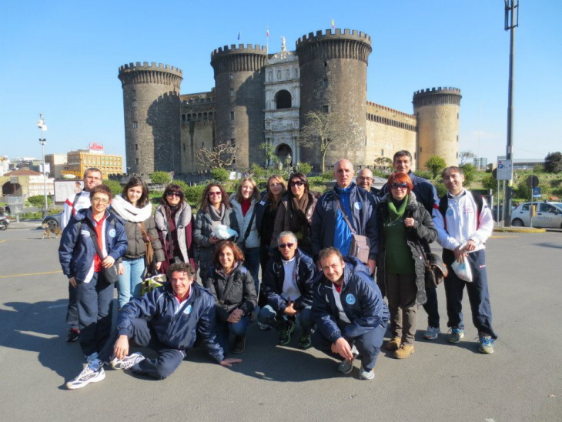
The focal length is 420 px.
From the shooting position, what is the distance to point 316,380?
3510 millimetres

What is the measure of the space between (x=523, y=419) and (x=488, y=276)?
15.4 feet

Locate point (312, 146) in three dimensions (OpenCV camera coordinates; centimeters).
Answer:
(313, -631, 4125)

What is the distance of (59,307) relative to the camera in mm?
5766

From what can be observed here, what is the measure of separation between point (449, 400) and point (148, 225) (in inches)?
132

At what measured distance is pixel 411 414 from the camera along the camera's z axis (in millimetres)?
2973

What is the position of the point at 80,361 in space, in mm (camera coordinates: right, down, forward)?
(-1899, 1425, 3982)

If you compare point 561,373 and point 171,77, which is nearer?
point 561,373

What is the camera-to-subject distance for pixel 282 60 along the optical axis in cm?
4309

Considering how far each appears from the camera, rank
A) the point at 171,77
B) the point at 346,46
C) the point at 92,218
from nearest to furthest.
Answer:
the point at 92,218
the point at 346,46
the point at 171,77

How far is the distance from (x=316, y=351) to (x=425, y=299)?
117cm

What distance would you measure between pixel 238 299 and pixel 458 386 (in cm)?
211

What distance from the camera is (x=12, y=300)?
20.1ft

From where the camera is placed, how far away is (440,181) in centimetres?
3741

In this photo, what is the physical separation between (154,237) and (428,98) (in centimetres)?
5797

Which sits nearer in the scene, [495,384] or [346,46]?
[495,384]

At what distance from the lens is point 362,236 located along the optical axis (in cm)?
410

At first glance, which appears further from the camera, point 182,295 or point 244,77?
point 244,77

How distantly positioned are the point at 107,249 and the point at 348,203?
242cm

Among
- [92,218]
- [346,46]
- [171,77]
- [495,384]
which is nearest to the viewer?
[495,384]

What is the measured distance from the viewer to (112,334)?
4707 millimetres

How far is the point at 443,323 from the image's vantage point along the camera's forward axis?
4.88 meters

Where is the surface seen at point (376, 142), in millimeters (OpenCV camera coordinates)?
(11376, -8244, 50312)
